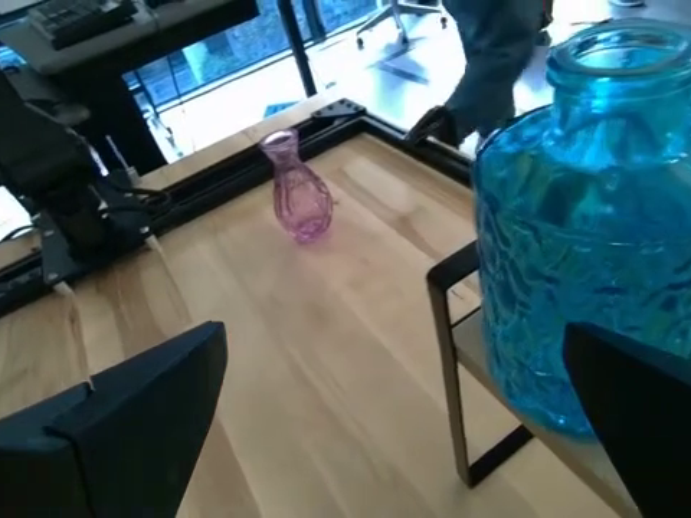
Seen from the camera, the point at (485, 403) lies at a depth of 31.2cm.
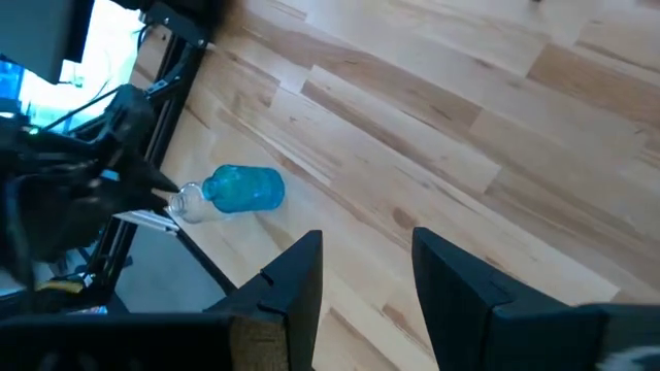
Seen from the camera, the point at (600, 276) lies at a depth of 31.0cm.
